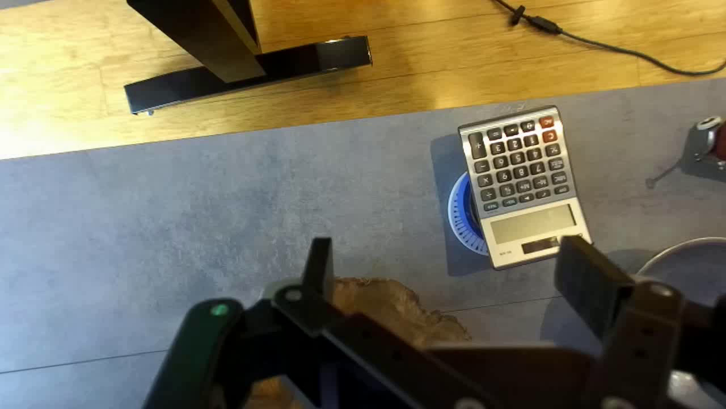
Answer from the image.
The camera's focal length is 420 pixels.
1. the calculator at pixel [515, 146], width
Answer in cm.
10.1 centimetres.
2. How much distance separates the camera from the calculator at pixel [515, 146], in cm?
40.6 centimetres.
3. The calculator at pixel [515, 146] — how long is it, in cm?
14.4 centimetres.
